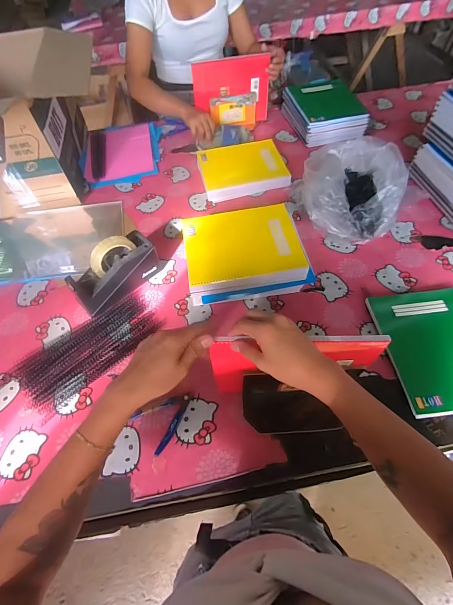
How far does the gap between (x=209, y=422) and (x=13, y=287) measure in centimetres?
60.0

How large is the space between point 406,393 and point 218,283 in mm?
414

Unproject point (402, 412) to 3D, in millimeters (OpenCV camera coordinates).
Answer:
(325, 203, 562)

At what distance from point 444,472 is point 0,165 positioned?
110.4 centimetres

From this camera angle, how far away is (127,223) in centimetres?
87.6

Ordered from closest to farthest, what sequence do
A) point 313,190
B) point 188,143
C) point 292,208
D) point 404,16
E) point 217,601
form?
1. point 217,601
2. point 313,190
3. point 292,208
4. point 188,143
5. point 404,16

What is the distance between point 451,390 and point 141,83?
123.5 centimetres

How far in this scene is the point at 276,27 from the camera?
71.91 inches

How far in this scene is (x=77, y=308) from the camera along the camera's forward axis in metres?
0.726

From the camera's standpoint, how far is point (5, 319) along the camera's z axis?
72.2cm

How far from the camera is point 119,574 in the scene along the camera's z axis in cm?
117.8

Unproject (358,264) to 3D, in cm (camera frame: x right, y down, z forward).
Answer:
(32.8, -9.4, 75.6)

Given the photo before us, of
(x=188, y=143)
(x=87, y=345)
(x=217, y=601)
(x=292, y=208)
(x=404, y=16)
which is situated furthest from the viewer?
(x=404, y=16)

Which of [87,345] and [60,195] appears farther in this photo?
[60,195]

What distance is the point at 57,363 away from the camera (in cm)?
63.8

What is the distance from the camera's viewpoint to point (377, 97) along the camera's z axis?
1.201m

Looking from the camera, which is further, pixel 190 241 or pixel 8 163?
pixel 8 163

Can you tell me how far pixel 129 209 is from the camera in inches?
35.80

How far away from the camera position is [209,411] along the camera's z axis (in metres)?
0.579

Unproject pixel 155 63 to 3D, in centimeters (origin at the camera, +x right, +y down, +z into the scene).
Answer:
(-26.7, -89.9, 114.8)

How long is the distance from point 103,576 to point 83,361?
1.081 metres

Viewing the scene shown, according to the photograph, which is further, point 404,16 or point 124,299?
point 404,16

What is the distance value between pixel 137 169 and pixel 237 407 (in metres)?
0.852
